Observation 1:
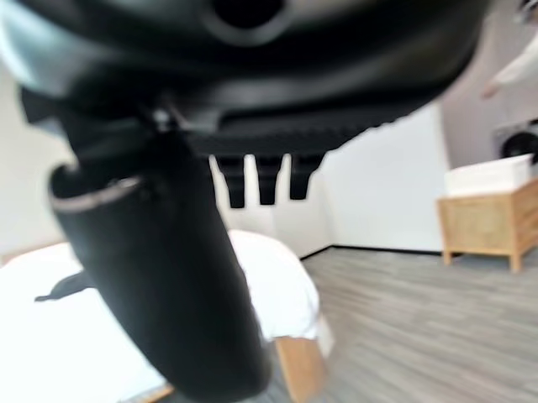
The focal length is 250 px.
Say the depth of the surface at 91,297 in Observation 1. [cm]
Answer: 68.0 centimetres
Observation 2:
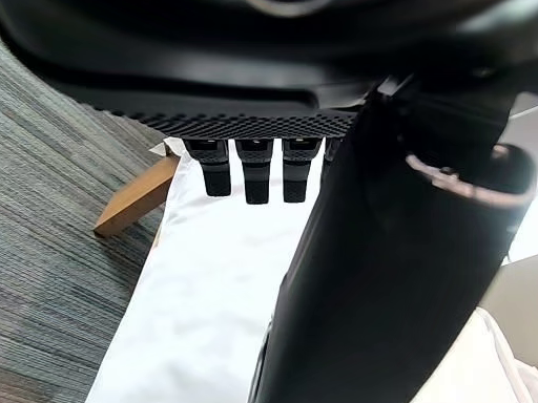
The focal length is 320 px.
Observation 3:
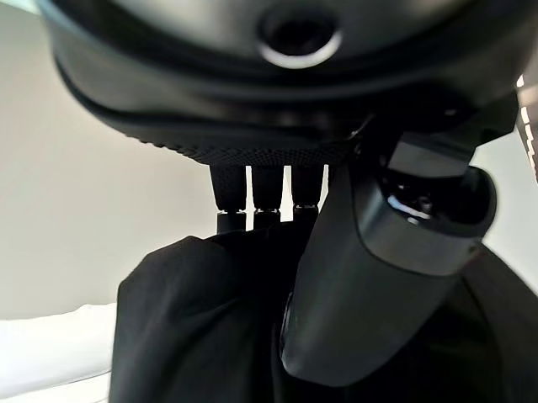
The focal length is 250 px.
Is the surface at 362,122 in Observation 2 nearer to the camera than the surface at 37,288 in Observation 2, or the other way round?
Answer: the surface at 362,122 in Observation 2
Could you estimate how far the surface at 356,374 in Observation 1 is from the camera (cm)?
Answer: 95.8 centimetres
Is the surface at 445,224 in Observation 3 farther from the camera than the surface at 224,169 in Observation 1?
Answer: no
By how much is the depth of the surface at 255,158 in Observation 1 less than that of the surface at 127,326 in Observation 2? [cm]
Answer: 19.6 centimetres
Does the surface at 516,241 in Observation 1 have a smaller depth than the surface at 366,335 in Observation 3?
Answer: no
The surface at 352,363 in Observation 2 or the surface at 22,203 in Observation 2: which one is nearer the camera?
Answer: the surface at 352,363 in Observation 2
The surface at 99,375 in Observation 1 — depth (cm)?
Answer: 61.9 centimetres
